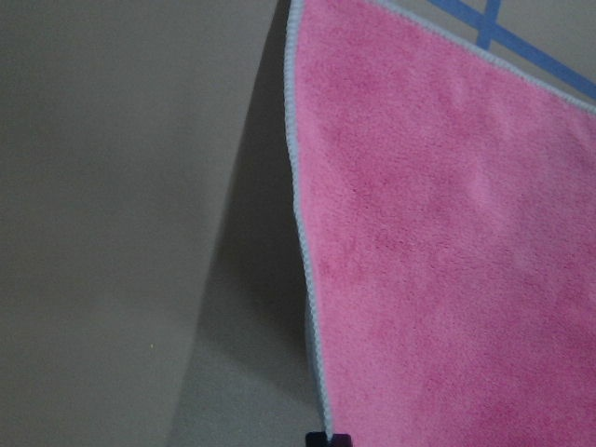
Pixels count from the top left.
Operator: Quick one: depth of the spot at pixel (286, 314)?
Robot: Approximately 221 millimetres.
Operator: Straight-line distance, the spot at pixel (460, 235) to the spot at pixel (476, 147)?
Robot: Approximately 52 millimetres.
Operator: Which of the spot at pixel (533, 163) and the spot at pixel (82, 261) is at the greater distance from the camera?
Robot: The spot at pixel (533, 163).
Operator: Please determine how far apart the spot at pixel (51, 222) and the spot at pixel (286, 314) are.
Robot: Approximately 115 millimetres.
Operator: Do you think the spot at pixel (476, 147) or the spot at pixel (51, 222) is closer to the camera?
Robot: The spot at pixel (51, 222).
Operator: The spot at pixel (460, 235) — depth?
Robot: Approximately 251 millimetres.
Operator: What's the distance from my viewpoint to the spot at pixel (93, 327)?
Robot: Approximately 192 millimetres.
